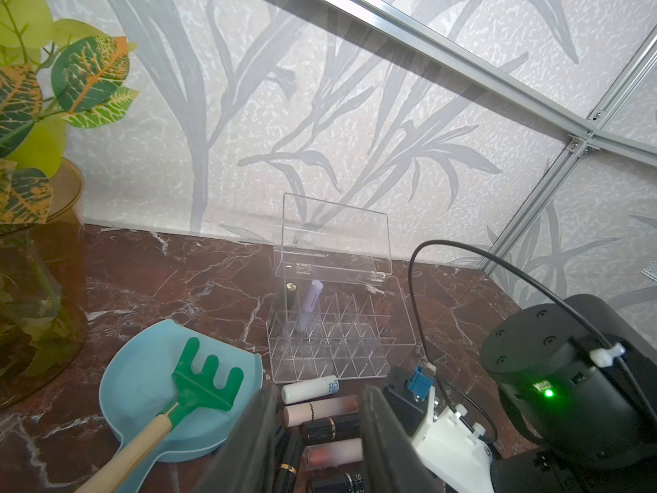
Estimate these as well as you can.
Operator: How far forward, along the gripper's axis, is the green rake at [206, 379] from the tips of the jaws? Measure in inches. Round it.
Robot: 5 in more.
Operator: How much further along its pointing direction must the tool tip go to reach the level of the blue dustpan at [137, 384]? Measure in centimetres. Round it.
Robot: Close to 13 cm.
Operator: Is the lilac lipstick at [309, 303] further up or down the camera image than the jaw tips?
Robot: The lilac lipstick at [309, 303] is further up in the camera image.
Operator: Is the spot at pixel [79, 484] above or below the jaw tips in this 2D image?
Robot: In the 2D image, the spot at pixel [79, 484] is below the jaw tips.
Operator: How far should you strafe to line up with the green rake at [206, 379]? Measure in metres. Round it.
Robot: Around 0.11 m to the left.
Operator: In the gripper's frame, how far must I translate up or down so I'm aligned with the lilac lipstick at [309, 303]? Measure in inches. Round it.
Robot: Go 6 in down.
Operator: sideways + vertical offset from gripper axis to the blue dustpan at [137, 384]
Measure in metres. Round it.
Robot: The gripper should go 0.18 m to the left and 0.15 m down.
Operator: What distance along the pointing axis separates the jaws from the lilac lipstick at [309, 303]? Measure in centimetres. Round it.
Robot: 24 cm from the fingertips.
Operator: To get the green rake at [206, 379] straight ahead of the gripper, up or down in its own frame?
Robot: In the end effector's frame, pointing straight at the green rake at [206, 379] requires the gripper to move down.
